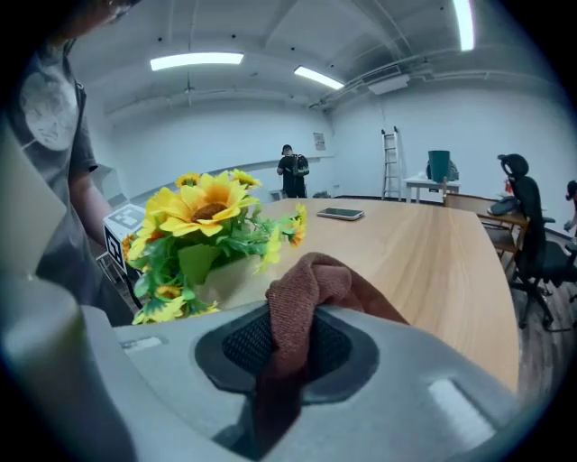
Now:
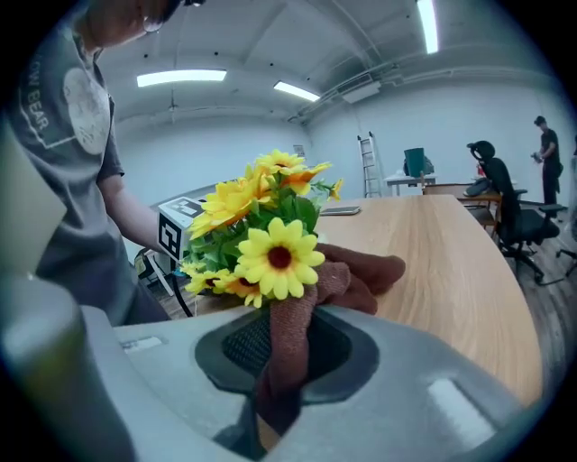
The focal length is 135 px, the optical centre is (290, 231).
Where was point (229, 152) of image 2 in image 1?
[245, 137]
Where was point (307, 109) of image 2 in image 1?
[330, 97]
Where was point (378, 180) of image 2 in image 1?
[399, 179]
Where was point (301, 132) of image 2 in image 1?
[323, 120]
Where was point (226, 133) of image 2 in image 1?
[244, 118]
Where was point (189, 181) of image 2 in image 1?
[204, 164]
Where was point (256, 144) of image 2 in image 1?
[274, 130]
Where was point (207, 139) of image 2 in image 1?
[224, 123]
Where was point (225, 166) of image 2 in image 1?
[241, 151]
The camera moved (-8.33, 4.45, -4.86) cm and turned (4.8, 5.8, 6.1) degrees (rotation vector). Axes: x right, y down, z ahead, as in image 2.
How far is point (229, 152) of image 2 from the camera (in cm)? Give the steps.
In image 1: (245, 137)
Lens distortion: too large to triangulate
Depth by eye ≈ 275.4 cm
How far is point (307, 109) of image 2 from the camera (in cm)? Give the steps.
In image 1: (330, 97)
Lens distortion: too large to triangulate
Depth by eye ≈ 311.0 cm
